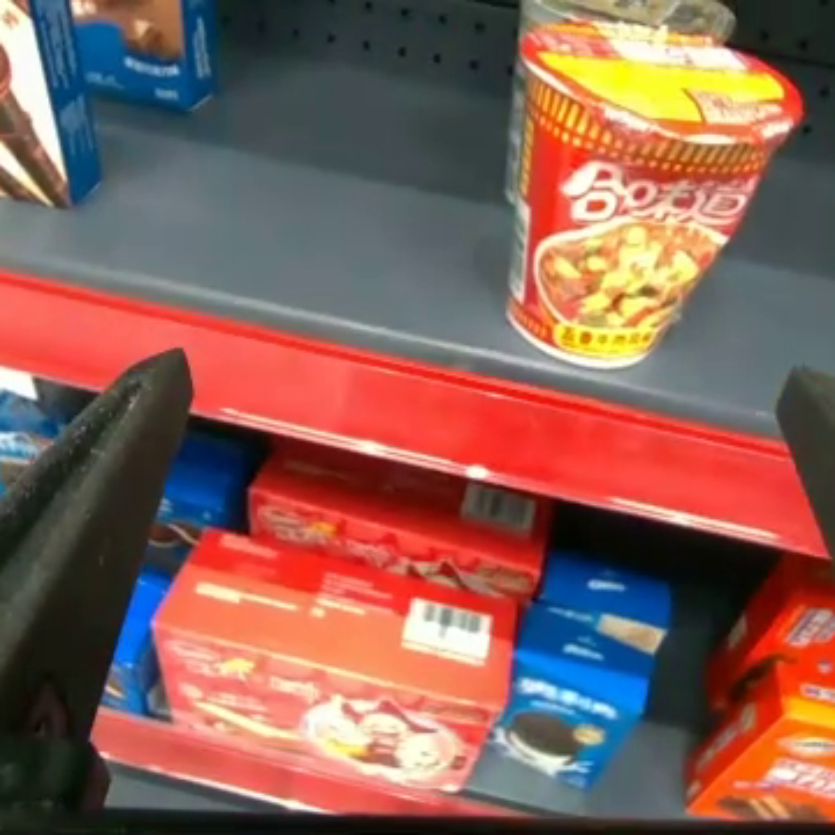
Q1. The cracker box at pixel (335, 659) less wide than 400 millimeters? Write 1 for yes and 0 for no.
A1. 1

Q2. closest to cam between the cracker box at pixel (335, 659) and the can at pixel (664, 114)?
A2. Of the cracker box at pixel (335, 659) and the can at pixel (664, 114), nearest the camera position is the can.

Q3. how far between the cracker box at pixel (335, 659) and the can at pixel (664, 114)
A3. The real-world distance between the cracker box at pixel (335, 659) and the can at pixel (664, 114) is approximately 381 millimeters.

